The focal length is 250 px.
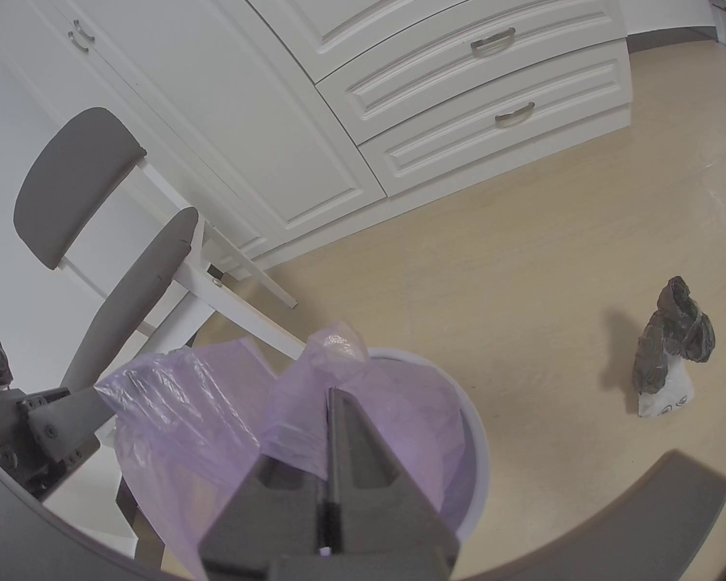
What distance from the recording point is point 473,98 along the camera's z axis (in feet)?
1.524

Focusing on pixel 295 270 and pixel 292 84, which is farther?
pixel 295 270

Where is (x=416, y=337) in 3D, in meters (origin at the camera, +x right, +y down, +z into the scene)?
(0.111, 0.098, 0.521)

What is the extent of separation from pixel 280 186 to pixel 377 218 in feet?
1.038

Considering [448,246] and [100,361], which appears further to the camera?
[448,246]

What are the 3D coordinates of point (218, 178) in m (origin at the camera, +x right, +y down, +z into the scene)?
(-0.432, -0.337, 0.636)

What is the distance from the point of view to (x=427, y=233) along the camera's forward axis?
0.667 meters

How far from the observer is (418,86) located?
0.451 metres

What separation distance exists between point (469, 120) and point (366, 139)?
260 millimetres

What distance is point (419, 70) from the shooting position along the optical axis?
0.419 m

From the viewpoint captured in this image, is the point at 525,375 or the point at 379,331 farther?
the point at 379,331

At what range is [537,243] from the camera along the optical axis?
481mm

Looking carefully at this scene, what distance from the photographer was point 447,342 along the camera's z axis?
0.482m

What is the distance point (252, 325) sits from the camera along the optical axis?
30.9cm

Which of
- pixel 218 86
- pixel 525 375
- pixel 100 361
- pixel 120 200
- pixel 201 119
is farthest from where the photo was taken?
pixel 120 200

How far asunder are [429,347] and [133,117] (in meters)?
0.991

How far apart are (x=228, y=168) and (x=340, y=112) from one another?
0.367 metres

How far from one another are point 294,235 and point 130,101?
68.4 cm

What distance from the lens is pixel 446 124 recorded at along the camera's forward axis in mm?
526

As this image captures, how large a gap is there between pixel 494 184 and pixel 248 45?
0.711 m

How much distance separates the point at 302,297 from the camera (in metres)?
0.788

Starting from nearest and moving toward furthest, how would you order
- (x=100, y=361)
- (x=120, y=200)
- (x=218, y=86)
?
(x=100, y=361)
(x=218, y=86)
(x=120, y=200)

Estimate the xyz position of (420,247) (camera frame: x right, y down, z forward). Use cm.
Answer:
(15.3, -10.9, 65.1)
